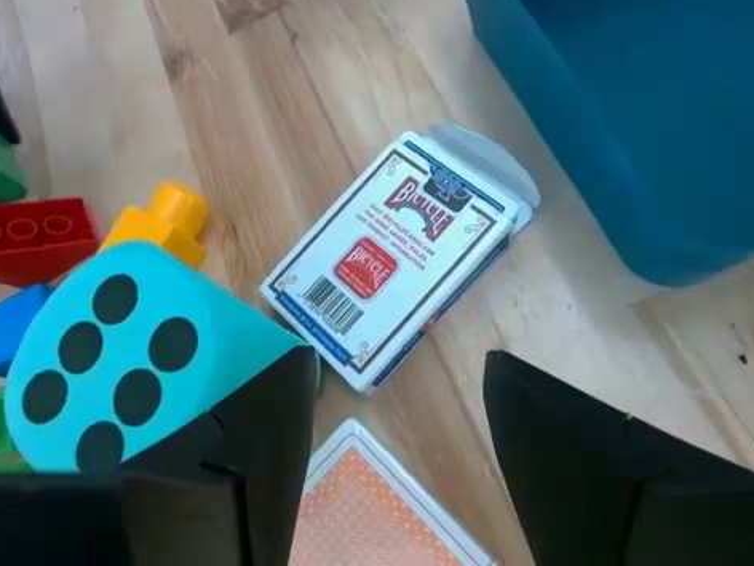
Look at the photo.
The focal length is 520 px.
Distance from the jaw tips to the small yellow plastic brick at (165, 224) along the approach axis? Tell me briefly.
0.135 m from the fingertips.
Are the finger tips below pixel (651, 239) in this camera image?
Yes.
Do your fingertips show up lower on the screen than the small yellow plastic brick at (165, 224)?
Yes.
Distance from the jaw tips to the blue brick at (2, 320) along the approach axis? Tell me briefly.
0.124 m from the fingertips.
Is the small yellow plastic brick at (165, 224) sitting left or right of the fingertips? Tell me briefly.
That's left.
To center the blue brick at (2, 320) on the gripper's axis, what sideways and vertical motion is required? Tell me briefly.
Shift 0.175 m to the left and 0.047 m down.
